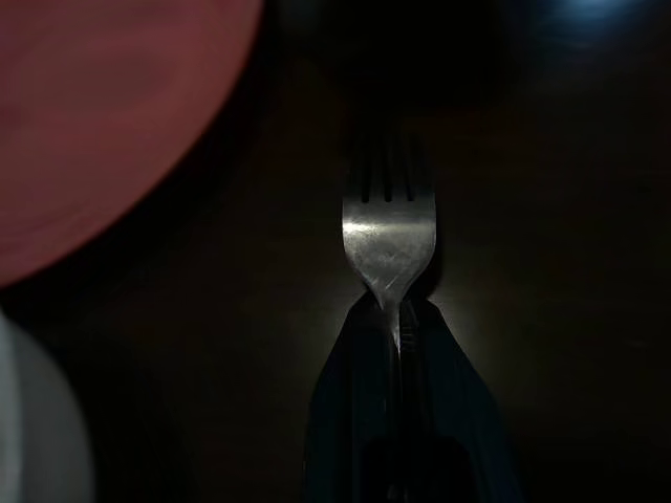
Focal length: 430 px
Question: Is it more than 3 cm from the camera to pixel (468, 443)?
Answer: Yep

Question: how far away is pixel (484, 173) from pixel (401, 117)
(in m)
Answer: 0.031 m

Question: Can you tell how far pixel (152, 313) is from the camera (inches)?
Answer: 4.9 in

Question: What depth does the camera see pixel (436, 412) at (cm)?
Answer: 7.0 cm

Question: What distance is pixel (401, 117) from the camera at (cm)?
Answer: 13.3 cm

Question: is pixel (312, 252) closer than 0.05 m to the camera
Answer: Nope

